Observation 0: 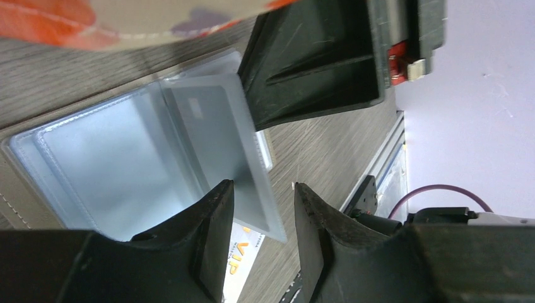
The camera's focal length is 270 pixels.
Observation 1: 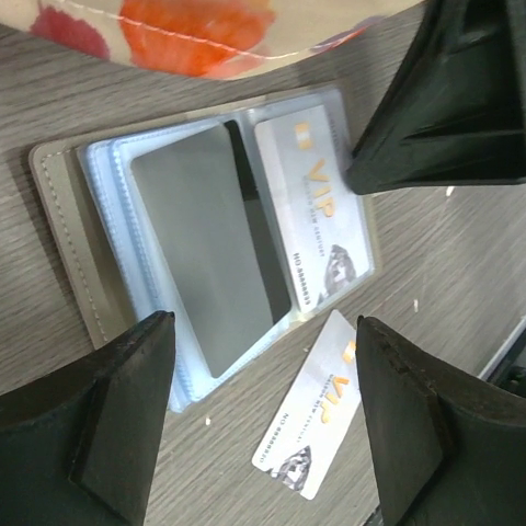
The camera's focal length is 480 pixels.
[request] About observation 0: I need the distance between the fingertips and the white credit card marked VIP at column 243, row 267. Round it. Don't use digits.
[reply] eleven centimetres
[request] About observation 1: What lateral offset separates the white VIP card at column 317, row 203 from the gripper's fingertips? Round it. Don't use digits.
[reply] right two centimetres
